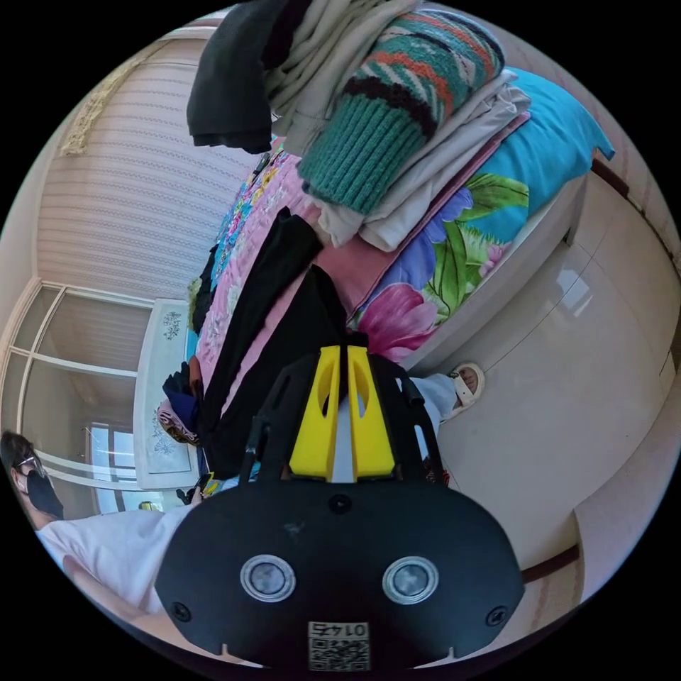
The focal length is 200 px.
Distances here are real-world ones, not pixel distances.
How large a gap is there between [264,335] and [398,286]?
10.50 inches

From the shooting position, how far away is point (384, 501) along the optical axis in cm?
4.4

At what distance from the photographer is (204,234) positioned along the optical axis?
137.6 cm

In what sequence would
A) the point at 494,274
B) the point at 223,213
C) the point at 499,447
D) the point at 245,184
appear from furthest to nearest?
the point at 223,213 > the point at 245,184 > the point at 499,447 > the point at 494,274

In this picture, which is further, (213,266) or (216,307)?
(213,266)

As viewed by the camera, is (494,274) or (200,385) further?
(200,385)

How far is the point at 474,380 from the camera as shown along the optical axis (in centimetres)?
52.2

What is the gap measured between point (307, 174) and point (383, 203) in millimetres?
72

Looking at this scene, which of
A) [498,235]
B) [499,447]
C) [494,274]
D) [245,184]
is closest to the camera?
[498,235]

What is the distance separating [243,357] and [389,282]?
364mm

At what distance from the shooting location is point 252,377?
37.1cm

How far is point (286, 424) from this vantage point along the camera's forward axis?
70 millimetres

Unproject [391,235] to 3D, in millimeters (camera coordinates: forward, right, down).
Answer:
(158, 43, -99)

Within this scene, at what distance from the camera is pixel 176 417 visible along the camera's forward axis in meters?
0.72

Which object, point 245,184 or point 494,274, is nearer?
point 494,274

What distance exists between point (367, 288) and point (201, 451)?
1.16 meters

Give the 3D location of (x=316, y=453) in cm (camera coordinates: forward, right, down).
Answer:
(6.2, -0.9, 3.6)

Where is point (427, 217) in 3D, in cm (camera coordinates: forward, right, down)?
(16.3, 8.4, -12.9)

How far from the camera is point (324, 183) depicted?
12.1 centimetres

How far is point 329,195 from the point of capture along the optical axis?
0.13 meters

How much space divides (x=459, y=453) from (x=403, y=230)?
2.164ft

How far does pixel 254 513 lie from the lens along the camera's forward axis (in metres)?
0.04

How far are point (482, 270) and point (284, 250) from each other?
326 mm
